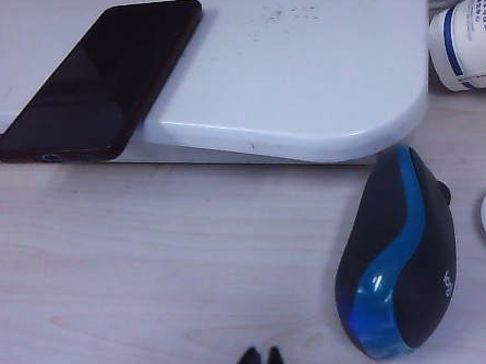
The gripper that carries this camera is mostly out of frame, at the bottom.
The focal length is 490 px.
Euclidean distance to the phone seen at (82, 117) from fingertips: 22.0 cm
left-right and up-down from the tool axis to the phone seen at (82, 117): 12.0 cm to the left, then 3.9 cm down
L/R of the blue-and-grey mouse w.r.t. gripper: right
